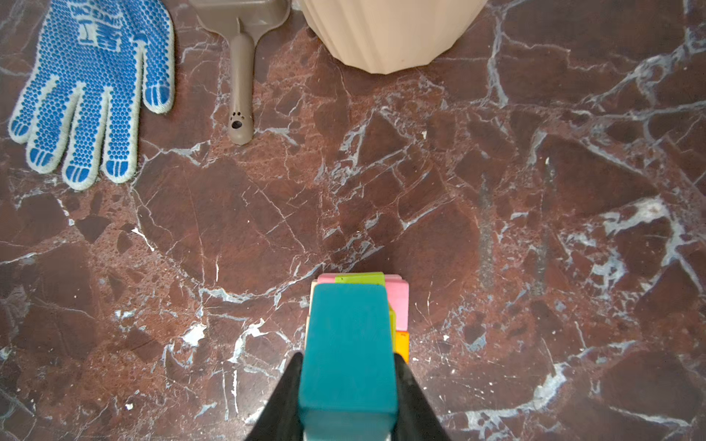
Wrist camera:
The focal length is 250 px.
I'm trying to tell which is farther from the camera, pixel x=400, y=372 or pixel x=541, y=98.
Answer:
pixel x=541, y=98
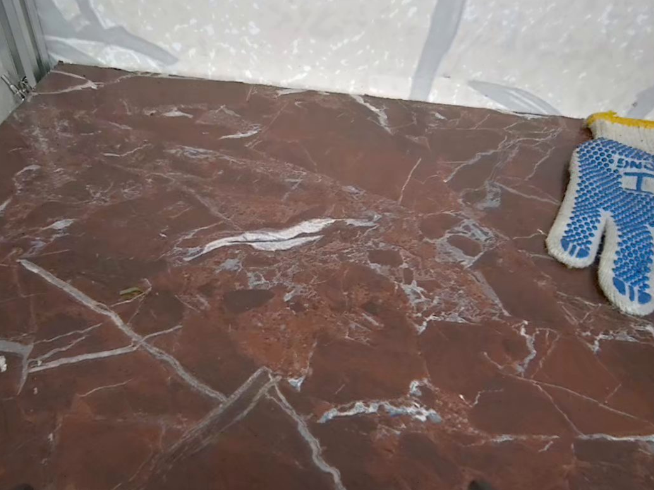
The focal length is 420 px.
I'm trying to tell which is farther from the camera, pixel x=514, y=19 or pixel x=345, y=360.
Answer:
pixel x=514, y=19
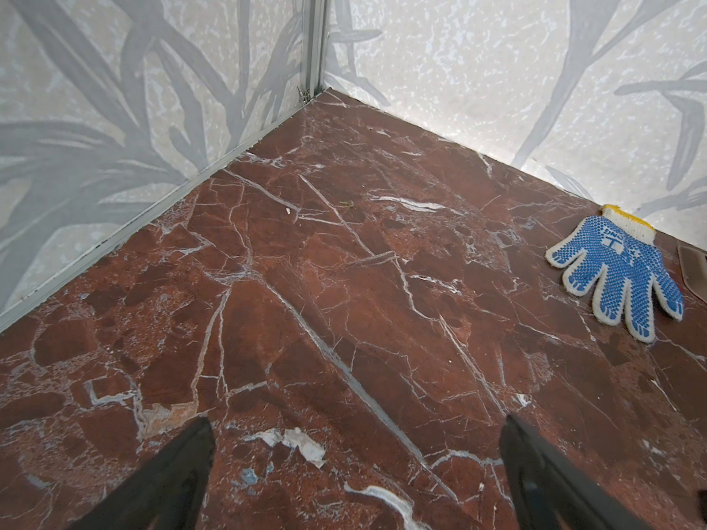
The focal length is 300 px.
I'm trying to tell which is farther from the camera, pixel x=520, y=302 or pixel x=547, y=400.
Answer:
pixel x=520, y=302
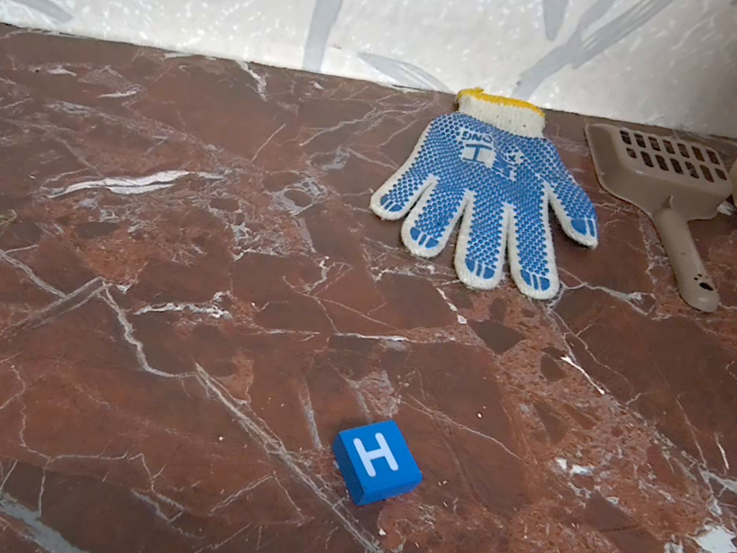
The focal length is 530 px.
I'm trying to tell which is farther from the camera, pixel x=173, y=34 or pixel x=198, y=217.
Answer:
pixel x=173, y=34
